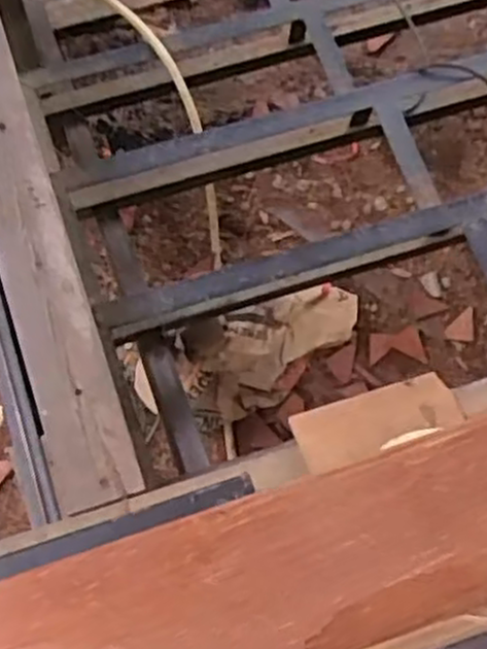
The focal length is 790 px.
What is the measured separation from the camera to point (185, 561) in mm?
260

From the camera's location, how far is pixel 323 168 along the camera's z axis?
5.721 ft

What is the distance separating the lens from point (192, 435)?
1.118 meters

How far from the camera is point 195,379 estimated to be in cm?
143.5

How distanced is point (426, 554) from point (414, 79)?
1.206 meters

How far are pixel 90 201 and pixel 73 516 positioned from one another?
2.227 feet

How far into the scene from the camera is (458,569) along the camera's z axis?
10.45 inches

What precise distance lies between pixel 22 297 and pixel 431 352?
3.284ft

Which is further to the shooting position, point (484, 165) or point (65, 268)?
point (484, 165)

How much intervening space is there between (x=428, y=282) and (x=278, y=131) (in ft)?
1.866

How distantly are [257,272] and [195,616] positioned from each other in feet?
2.819

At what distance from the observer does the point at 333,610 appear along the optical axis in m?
0.258

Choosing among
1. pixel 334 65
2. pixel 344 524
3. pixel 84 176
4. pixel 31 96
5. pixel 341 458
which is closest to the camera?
pixel 344 524

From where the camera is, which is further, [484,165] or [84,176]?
[484,165]

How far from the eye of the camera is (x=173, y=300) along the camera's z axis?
1071 millimetres

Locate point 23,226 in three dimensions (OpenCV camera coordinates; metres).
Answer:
(-0.267, -0.119, 0.956)

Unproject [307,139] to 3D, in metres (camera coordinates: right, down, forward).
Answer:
(0.111, -0.323, 1.425)

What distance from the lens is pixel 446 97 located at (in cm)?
145.3

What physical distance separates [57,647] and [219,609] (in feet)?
0.178

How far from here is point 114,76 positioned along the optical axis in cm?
154.7

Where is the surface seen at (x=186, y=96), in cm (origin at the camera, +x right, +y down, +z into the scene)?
(-11.0, -43.5, 154.7)

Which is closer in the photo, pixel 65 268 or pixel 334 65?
pixel 65 268

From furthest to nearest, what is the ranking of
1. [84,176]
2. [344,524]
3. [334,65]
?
[334,65]
[84,176]
[344,524]
